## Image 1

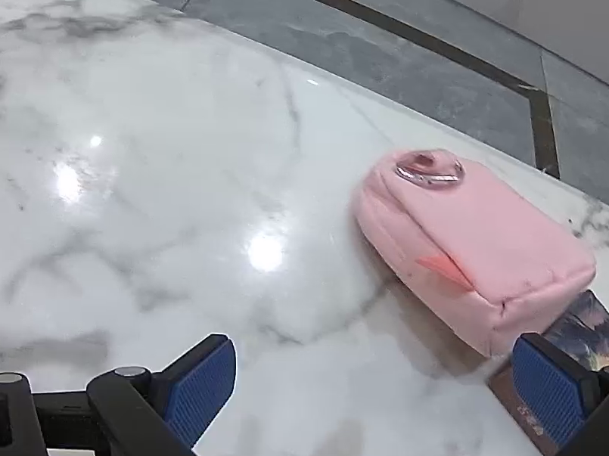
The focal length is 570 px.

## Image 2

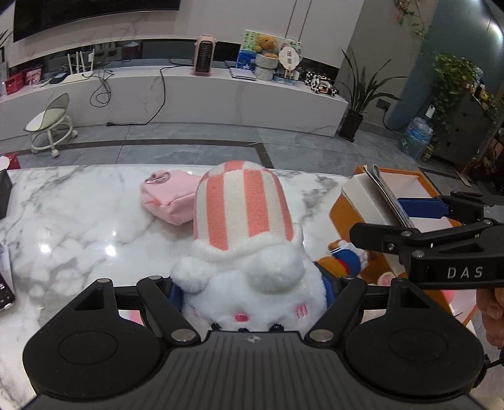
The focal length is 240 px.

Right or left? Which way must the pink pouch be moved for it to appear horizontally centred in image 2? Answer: right
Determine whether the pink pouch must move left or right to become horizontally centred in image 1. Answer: left
